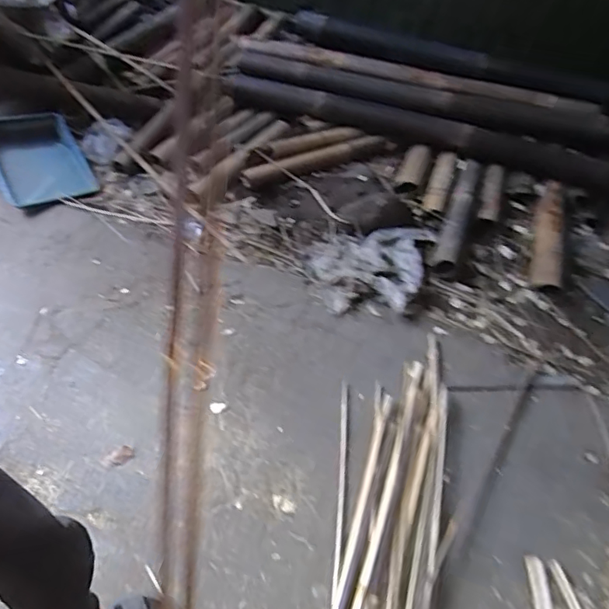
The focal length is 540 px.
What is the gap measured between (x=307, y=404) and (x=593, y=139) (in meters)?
1.24

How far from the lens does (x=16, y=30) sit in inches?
65.09

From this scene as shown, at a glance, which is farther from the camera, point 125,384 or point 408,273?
point 408,273

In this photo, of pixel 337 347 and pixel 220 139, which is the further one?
pixel 220 139

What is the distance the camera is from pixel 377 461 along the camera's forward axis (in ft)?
3.69

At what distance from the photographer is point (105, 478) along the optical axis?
1068 mm

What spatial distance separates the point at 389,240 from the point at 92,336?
0.83m

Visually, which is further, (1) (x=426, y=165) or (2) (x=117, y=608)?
(1) (x=426, y=165)

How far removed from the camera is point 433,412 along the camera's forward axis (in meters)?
1.19

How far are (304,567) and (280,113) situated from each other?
4.472ft

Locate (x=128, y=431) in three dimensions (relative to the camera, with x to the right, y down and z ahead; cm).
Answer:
(-38.6, 27.8, 113.3)

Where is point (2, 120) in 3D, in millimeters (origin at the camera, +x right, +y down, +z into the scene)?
(-944, -574, 1637)

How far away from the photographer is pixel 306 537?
102.9 centimetres

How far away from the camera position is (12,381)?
119.7 centimetres

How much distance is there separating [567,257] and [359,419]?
76.3cm

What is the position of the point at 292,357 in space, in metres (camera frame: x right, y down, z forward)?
(-0.032, 0.131, 1.307)

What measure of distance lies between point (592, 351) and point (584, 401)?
0.18 m

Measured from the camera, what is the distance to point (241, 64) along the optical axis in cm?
187.8

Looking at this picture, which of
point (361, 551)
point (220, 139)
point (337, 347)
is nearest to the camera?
point (361, 551)

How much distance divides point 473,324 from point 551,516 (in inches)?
19.55

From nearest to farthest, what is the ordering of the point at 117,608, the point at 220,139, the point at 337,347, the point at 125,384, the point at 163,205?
the point at 117,608, the point at 125,384, the point at 337,347, the point at 163,205, the point at 220,139

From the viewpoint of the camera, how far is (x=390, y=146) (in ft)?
5.75

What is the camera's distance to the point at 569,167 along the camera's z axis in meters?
1.69
